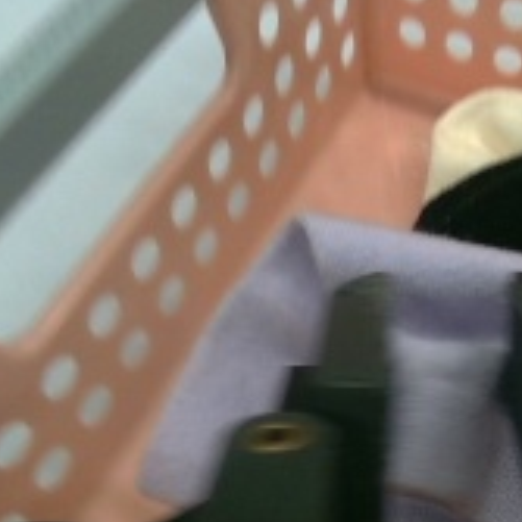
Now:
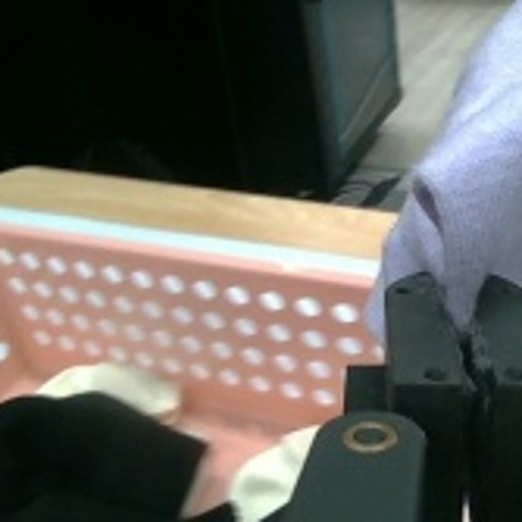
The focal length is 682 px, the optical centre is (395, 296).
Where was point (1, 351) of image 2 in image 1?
[349, 49]
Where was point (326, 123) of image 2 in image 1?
out of view
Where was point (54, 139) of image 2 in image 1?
out of view
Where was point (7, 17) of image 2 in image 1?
out of view
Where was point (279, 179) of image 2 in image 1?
out of view
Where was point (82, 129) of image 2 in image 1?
out of view
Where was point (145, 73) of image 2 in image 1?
out of view
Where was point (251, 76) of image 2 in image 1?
out of view
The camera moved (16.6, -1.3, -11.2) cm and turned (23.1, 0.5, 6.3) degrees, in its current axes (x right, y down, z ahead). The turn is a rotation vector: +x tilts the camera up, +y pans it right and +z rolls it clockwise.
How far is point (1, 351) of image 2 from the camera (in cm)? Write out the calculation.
In image 1: (349, 49)
Lens distortion: small
Without the rotation = (349, 49) rotated by (-23.1, -0.5, -6.3) degrees = (335, 340)
Parallax in x = 335 − 1 = 334 px
Pixels from centre = 335 − 395 = -60 px
Depth = (focal length × move right − pixels from centre × move ahead) / parallax = (682 × 16.6 − (-60) × (-11.2)) / 334 = (11321.2 − 672) / 334 = 10649.2 / 334 = 31.9 cm
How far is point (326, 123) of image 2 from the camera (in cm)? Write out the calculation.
In image 1: out of view, so can't triangulate
Depth by eye ≈ 154.1 cm
